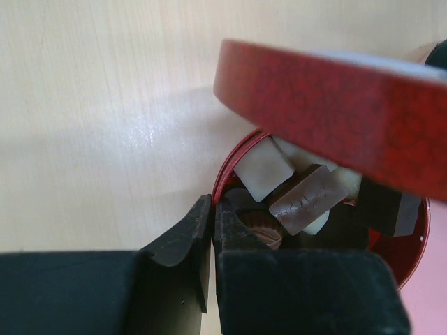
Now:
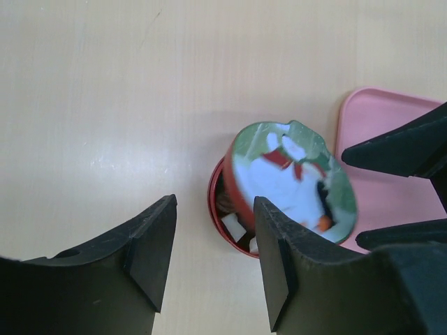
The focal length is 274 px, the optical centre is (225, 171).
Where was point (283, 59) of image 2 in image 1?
[285, 14]
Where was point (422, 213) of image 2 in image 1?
out of view
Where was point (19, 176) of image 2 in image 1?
out of view
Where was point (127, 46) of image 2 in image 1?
[14, 54]
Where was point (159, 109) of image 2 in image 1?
[91, 150]
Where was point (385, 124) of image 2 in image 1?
out of view
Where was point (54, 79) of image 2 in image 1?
out of view
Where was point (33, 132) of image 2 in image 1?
out of view
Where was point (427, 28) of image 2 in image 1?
out of view
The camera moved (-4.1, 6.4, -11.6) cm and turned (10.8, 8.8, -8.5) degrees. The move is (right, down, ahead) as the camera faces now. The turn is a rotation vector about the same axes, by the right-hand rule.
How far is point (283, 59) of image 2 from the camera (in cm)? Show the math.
Same point in image 1: (285, 14)
Lens distortion: small
Without the rotation = (285, 14) rotated by (-10.8, -8.8, 8.5) degrees = (256, 86)
Shift in x = 256 - 283 = -27 px
Pixels from centre = 256 - 225 = 31 px
Depth = (focal length × move right - pixels from centre × move ahead) / shift = (274 × (-4.1) - 31 × (-11.6)) / (-27) = (-1123.4 - (-359.6)) / (-27) = -763.8 / (-27) = 28.3 cm
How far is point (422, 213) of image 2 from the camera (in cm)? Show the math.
Same point in image 1: out of view, so can't triangulate
Depth ≈ 29.6 cm
